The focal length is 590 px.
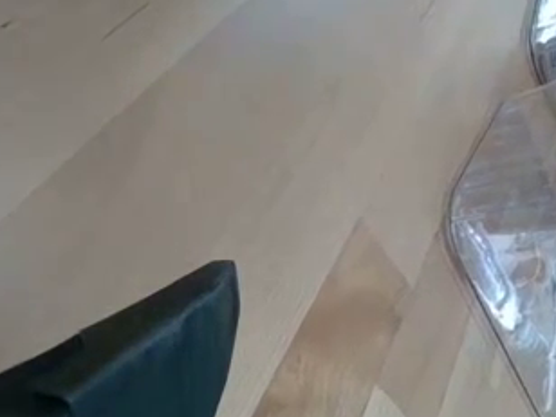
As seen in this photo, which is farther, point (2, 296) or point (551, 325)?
point (551, 325)

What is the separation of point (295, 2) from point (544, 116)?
0.265 m

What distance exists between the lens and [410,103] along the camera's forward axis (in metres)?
0.285

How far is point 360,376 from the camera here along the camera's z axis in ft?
0.749

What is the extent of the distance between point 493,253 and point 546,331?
0.264 feet

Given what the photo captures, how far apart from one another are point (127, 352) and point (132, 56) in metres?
0.124

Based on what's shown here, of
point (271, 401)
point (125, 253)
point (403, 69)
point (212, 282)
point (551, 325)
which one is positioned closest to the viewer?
point (212, 282)

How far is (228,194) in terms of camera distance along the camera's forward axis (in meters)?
0.198

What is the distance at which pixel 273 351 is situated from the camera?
20.0cm

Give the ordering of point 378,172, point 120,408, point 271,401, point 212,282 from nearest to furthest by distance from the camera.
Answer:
point 120,408
point 212,282
point 271,401
point 378,172

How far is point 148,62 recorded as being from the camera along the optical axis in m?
0.184

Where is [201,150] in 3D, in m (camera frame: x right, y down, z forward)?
(-0.023, -0.018, 0.193)

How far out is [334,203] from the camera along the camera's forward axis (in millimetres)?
233

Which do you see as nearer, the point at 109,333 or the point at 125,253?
the point at 109,333

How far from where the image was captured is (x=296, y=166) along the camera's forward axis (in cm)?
22.1

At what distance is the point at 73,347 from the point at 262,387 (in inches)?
4.92

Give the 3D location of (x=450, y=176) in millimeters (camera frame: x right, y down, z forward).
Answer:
(91, -17, 302)

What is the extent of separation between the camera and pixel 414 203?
0.898 ft

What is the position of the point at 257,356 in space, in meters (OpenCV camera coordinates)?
(-0.006, 0.048, 0.195)

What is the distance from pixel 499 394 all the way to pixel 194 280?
258 millimetres

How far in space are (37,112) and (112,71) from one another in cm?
2.6

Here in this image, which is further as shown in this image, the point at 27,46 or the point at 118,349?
the point at 27,46

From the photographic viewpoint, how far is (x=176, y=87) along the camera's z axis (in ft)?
0.620
